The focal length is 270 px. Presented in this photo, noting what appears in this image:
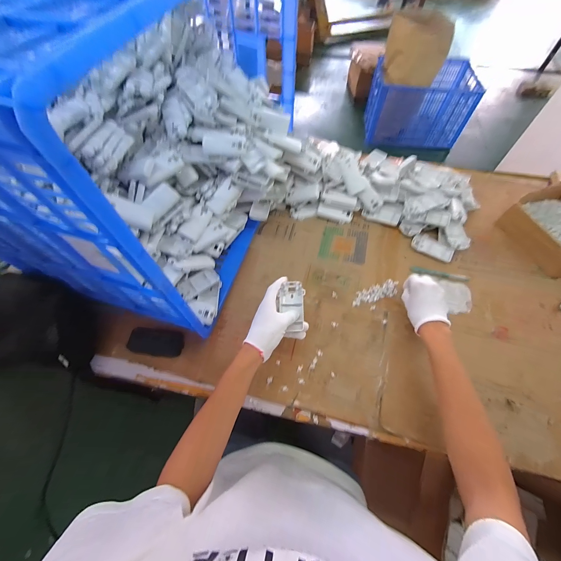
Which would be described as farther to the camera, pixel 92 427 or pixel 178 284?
pixel 92 427

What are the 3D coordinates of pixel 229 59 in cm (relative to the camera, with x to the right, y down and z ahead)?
(-12.2, -53.3, 64.6)

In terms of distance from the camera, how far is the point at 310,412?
19.66 inches

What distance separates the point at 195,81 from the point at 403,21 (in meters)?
1.564

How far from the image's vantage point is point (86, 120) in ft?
1.528

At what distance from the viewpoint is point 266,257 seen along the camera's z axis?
2.152ft

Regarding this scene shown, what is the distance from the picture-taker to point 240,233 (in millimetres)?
664

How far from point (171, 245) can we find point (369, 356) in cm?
47.0

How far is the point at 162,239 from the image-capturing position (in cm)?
56.3

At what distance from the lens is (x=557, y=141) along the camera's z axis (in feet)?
3.370

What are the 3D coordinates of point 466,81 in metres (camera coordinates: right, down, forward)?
(1.138, -1.217, 1.644)

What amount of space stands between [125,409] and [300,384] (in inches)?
30.54

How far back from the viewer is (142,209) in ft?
1.702

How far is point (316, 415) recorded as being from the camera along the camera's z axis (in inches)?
19.59

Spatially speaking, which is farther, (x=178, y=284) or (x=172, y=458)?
(x=178, y=284)

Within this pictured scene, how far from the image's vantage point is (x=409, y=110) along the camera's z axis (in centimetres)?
165.7

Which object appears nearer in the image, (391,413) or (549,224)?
(391,413)

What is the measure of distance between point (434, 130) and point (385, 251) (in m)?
1.551

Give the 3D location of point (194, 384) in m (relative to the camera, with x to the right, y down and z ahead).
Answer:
(-0.169, 0.206, 0.529)

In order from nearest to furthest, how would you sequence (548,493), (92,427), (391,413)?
(391,413) < (548,493) < (92,427)

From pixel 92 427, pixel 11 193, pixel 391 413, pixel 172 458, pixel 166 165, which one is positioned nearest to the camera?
pixel 11 193

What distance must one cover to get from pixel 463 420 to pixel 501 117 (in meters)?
2.475

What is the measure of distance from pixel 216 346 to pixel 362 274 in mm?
366
